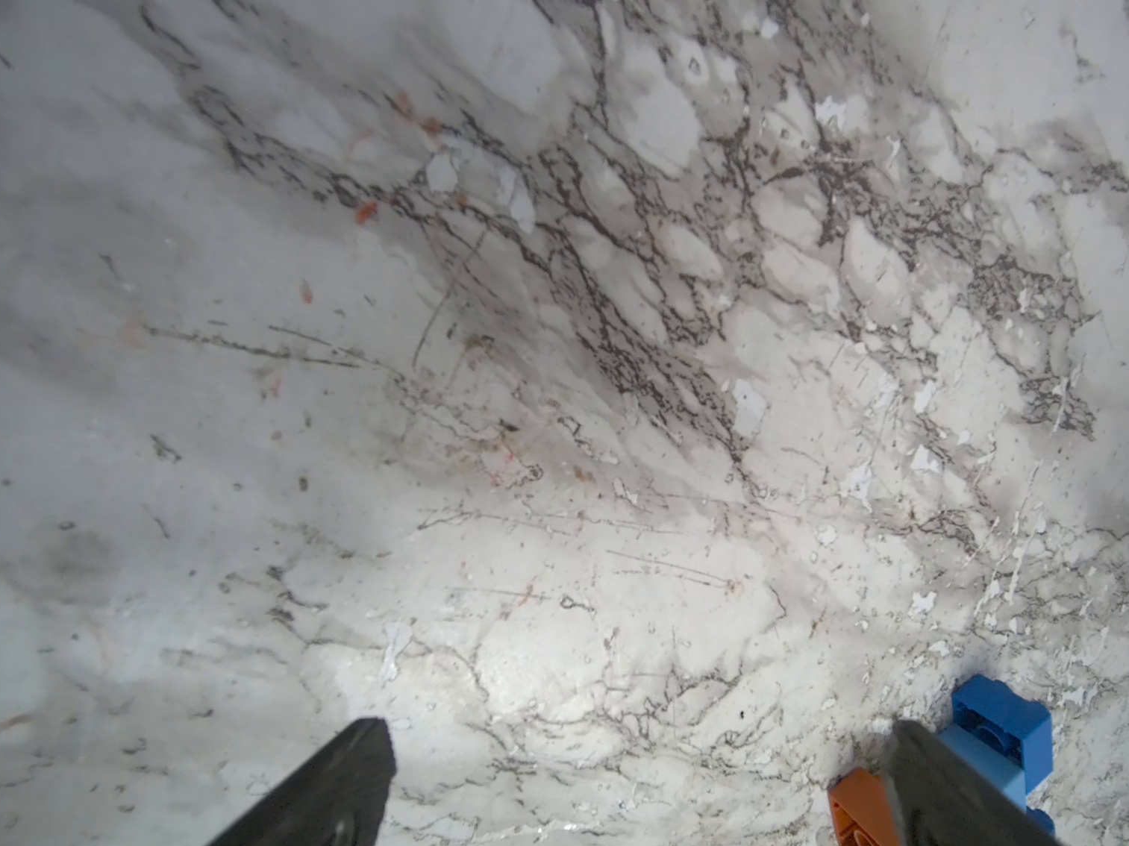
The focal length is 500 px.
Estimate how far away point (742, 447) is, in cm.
16.7
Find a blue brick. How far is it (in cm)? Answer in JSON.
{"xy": [1012, 725], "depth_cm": 21.9}
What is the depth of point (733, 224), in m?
0.152
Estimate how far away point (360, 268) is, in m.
0.116
